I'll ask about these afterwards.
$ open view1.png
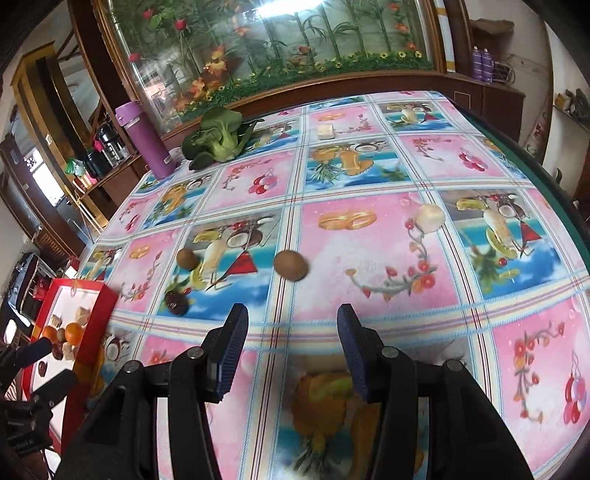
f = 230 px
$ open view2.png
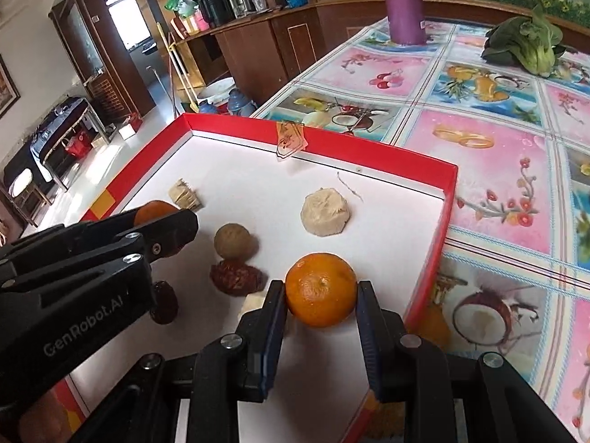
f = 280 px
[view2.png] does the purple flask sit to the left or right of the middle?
right

